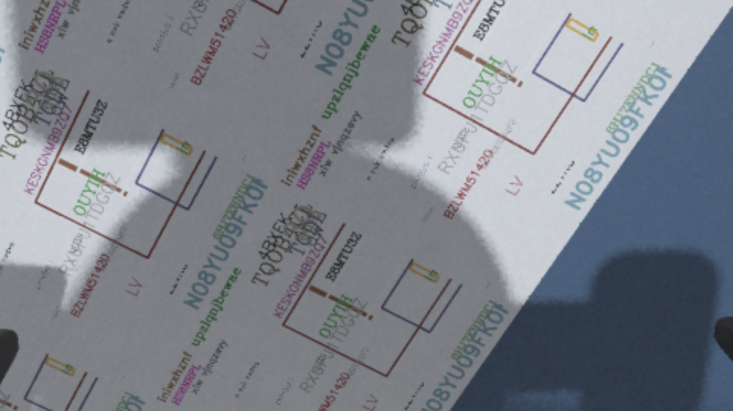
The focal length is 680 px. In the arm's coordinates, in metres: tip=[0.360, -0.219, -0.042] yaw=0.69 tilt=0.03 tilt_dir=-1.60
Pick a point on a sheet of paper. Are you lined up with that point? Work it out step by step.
Sheet of paper: pixel (249, 70)
Going straight down, the gripper lands at: (352, 244)
Gap right in the image ≈ -0.020 m
Gap up in the image ≈ 0.036 m
Image right, in the arm's axes = (cos(yaw), sin(yaw)) = (cos(0.69), sin(0.69)) = (0.771, 0.637)
Image up, in the arm's axes = (-sin(yaw), cos(yaw)) = (-0.637, 0.771)
Move = gap right × image right + gap up × image up = -0.020 × (0.771, 0.637) + 0.036 × (-0.637, 0.771) = (-0.038, 0.015) m
Goal = tip + move = (0.360, -0.219) + (-0.038, 0.015) = (0.322, -0.204) m
Distance to move = √((-0.038)² + 0.015²) = 0.041 m
Lined up (within 0.02 m)? 0.041 ≥ 0.02, so no
